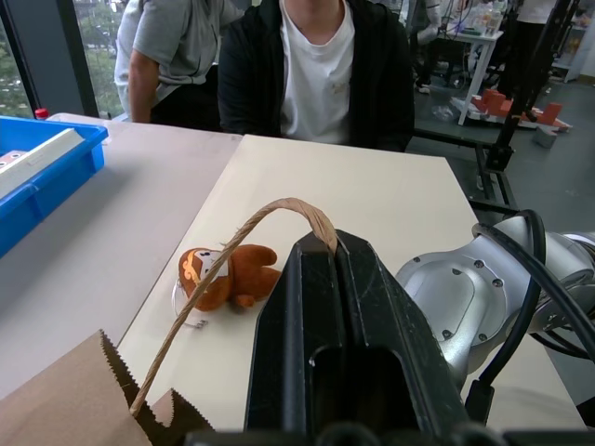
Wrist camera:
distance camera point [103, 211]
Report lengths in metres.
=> 0.489 m.
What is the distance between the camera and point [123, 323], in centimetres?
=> 34.4 cm.
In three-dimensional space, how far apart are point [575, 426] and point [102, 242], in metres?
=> 0.496 m.
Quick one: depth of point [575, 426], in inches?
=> 11.1 in.
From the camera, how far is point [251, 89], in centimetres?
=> 88.6 cm.
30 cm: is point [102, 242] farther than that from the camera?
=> Yes.
